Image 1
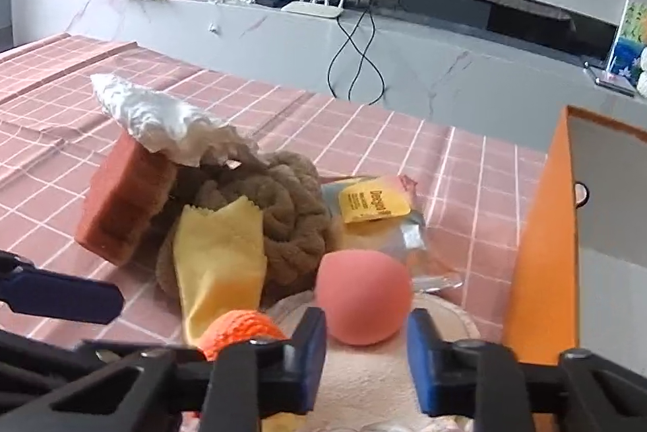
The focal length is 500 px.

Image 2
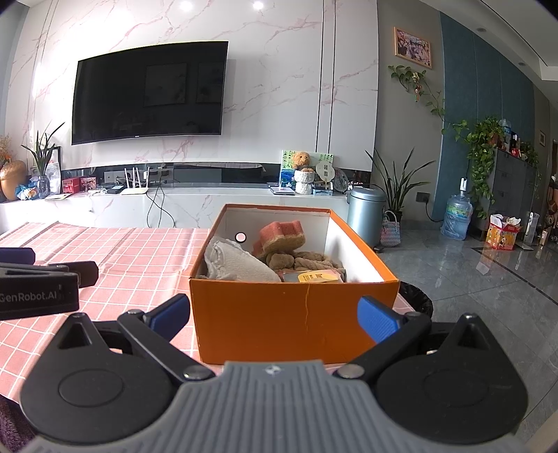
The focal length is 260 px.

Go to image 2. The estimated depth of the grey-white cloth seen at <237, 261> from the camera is 12.8in.
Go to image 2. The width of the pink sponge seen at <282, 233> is 3.0in.
